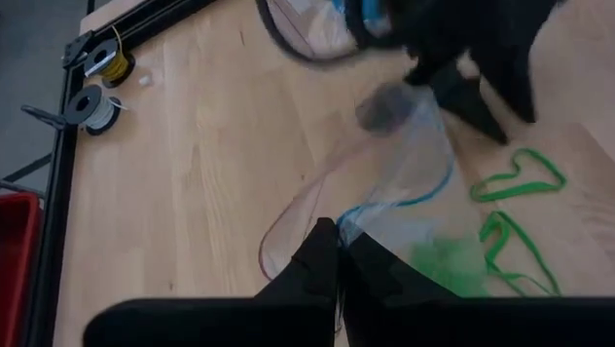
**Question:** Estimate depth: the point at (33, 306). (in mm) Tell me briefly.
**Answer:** I'd say 356 mm.

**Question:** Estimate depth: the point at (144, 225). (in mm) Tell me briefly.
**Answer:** I'd say 367 mm.

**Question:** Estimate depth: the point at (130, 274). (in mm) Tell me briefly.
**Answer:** I'd say 346 mm.

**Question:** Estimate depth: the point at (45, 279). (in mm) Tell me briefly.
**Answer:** I'd say 369 mm.

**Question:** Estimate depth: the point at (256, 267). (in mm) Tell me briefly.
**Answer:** I'd say 296 mm.

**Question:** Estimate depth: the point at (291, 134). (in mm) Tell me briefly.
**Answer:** I'd say 342 mm.

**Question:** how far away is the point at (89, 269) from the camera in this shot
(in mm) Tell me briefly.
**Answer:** The point at (89, 269) sits about 371 mm away.

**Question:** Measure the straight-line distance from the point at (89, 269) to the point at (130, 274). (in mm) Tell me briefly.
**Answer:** Just about 68 mm.

